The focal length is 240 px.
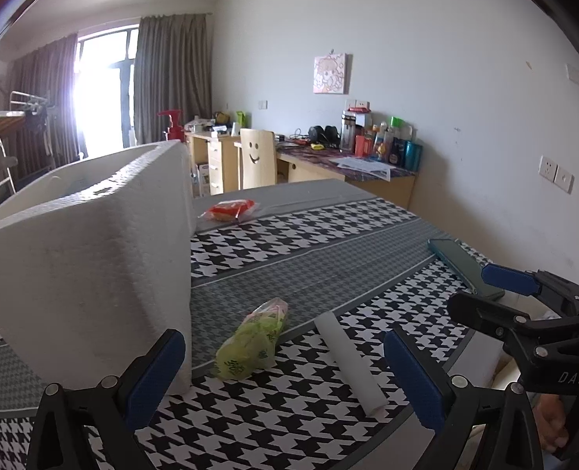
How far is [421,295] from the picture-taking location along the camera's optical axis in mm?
269

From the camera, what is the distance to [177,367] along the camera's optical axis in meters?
0.086

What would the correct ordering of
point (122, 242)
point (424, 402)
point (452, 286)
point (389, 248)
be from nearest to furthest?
point (424, 402) → point (122, 242) → point (452, 286) → point (389, 248)

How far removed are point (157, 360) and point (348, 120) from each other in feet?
4.312

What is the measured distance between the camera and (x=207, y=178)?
2409 mm

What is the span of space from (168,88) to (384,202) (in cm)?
360.2

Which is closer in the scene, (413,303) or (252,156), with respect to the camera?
(413,303)

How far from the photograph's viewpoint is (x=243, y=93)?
2339mm

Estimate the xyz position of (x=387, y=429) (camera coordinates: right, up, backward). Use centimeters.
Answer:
(7.7, -14.4, -12.6)

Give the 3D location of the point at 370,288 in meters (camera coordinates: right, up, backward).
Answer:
(0.098, -0.063, -0.276)

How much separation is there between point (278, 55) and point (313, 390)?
2.312m

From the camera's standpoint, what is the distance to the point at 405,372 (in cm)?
7.8

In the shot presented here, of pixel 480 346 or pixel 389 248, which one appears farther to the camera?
pixel 389 248

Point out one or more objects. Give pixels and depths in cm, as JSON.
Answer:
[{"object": "tabletop", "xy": [320, 230], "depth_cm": 39.9}, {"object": "green soft bag", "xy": [252, 346], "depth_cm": 15.7}, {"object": "foam box", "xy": [86, 261], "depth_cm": 7.4}]

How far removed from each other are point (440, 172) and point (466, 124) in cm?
29.2

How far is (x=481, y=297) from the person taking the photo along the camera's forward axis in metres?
0.094

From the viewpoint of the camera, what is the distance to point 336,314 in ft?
0.776

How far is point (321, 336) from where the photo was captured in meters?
0.205
